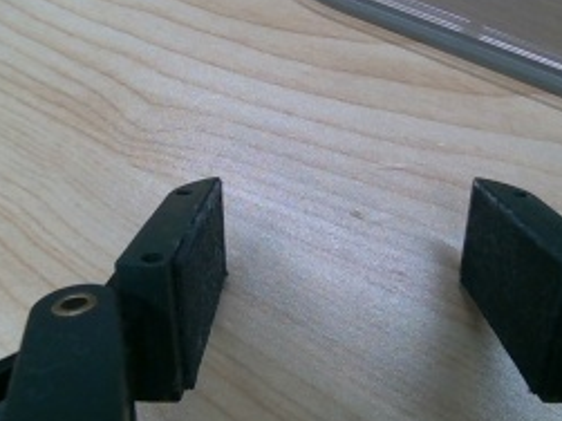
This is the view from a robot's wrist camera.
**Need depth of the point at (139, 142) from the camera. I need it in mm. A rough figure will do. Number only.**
127

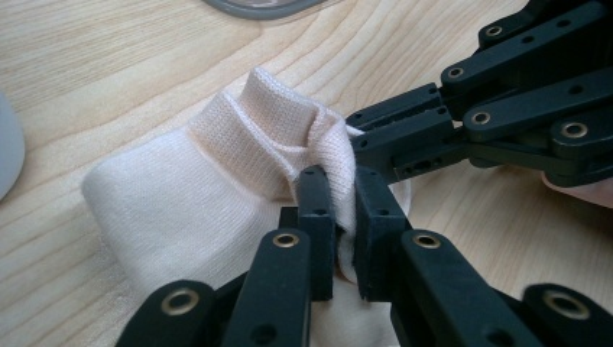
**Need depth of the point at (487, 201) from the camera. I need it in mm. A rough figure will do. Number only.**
146

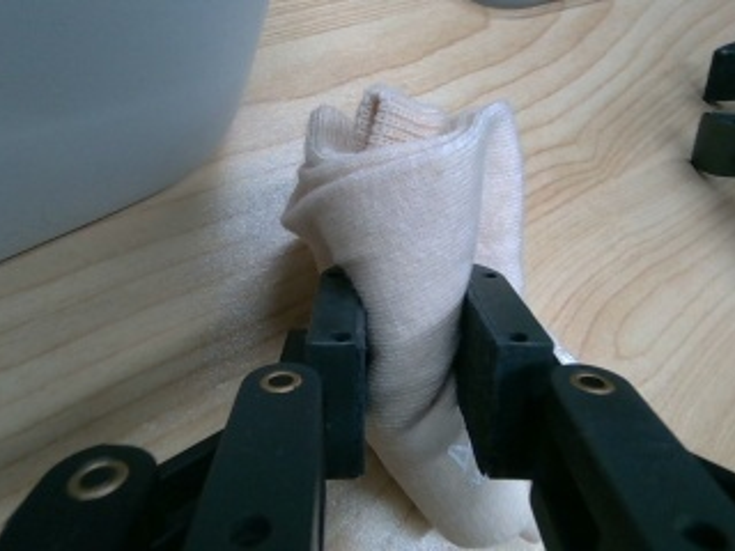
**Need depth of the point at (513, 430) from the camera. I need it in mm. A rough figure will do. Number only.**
74

